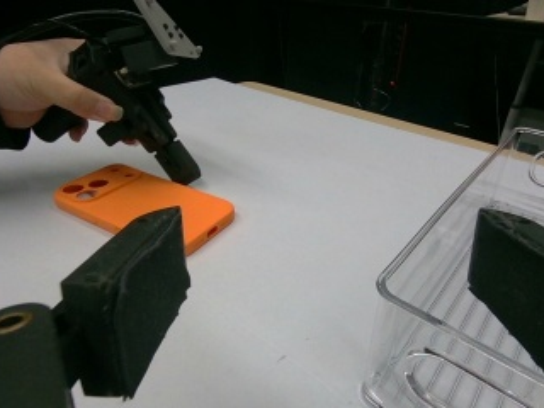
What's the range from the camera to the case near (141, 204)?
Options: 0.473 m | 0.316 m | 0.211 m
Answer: 0.316 m
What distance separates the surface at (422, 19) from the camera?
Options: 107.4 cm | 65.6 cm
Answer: 107.4 cm
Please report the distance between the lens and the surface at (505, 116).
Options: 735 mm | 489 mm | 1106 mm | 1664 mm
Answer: 1664 mm
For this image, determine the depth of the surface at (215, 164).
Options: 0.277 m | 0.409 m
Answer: 0.409 m
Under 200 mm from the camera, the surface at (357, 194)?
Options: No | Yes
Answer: No
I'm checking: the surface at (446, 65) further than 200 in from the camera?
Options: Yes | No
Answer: No
